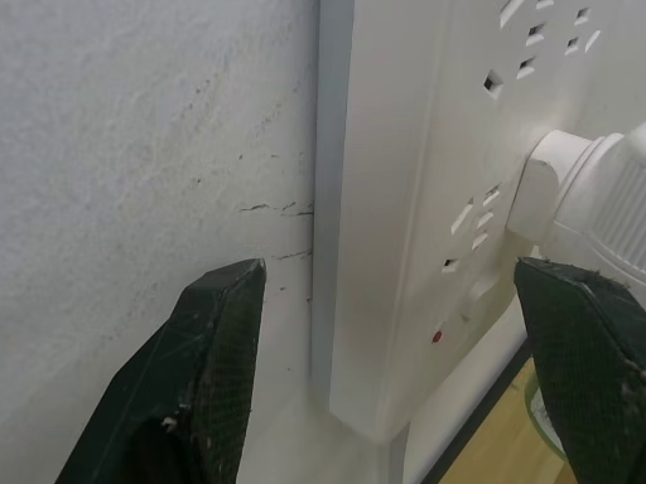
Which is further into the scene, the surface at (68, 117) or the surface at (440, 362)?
the surface at (440, 362)
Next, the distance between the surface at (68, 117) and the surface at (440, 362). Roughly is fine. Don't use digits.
twelve centimetres
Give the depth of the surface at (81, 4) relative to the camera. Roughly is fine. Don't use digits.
seven centimetres
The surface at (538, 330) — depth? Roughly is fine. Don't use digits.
nine centimetres
